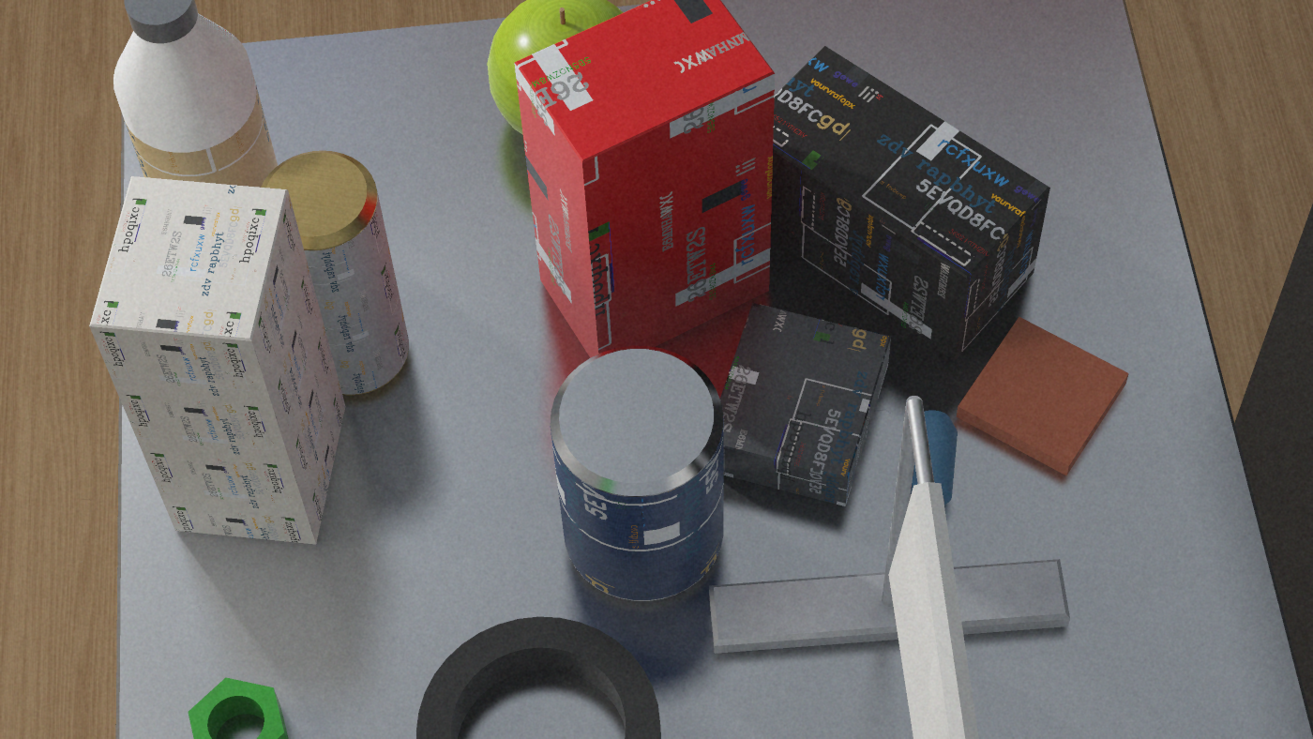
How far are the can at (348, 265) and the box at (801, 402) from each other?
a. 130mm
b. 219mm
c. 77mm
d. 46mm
b.

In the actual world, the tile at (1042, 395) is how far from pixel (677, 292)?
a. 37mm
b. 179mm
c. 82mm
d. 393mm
b.

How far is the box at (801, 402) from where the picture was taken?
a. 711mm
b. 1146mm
b.

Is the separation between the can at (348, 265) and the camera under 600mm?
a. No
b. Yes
a.

